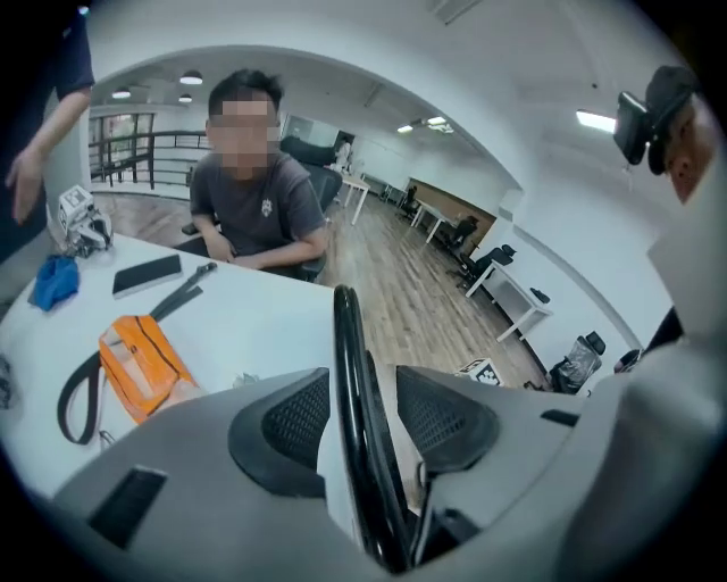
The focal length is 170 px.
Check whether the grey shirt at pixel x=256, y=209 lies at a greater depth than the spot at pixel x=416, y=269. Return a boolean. false
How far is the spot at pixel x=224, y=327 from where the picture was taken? 0.25 m
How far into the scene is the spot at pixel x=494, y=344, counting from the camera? 1.93 m
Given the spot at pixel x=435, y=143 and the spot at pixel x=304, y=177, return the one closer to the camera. the spot at pixel x=304, y=177
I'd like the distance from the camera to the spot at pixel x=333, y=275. 1.74 m
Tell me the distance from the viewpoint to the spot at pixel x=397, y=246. 3.12 m
